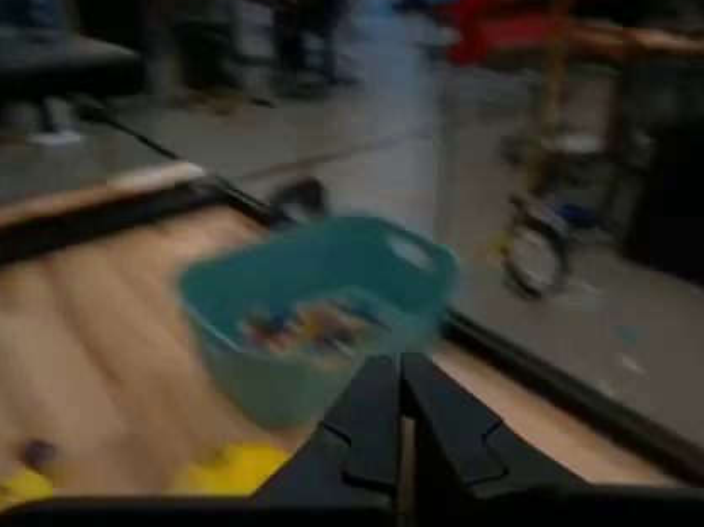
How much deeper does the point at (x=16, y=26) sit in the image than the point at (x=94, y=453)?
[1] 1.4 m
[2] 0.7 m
2
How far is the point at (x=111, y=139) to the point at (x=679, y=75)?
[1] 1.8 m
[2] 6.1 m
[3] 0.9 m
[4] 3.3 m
4
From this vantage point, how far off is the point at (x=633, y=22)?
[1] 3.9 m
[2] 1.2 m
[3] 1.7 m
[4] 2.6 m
4
